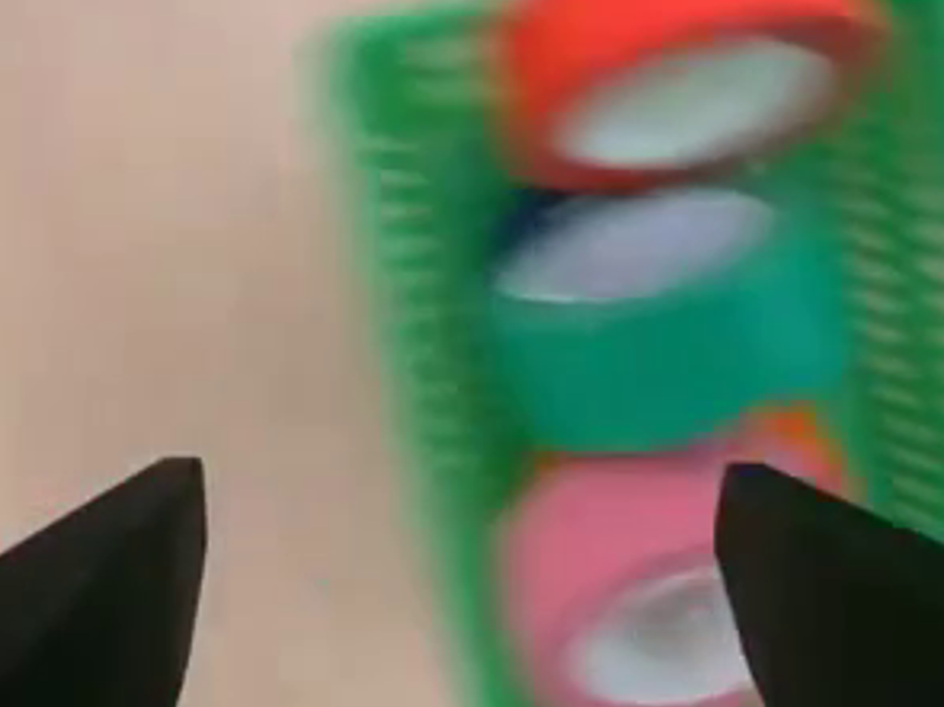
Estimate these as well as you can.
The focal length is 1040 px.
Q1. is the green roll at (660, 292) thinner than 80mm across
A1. yes

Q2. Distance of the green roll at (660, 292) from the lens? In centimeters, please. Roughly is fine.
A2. Maybe 18cm.

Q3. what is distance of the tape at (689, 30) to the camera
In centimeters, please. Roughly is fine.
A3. About 16cm.

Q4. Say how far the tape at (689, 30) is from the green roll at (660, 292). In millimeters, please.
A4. Around 43mm.

